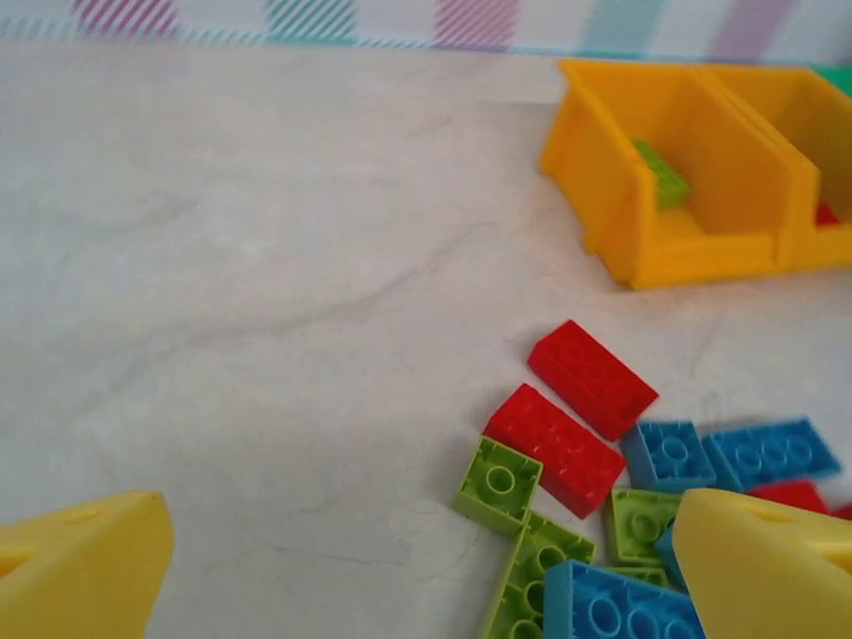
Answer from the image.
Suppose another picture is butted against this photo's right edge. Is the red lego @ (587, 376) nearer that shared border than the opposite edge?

yes

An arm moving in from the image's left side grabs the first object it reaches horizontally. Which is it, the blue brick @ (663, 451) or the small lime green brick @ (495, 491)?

the small lime green brick

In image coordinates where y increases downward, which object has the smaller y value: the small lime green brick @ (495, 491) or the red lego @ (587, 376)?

the red lego

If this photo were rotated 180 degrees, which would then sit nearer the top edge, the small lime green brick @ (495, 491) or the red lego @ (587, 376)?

the small lime green brick

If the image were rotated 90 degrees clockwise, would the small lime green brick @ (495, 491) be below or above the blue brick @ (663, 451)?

above

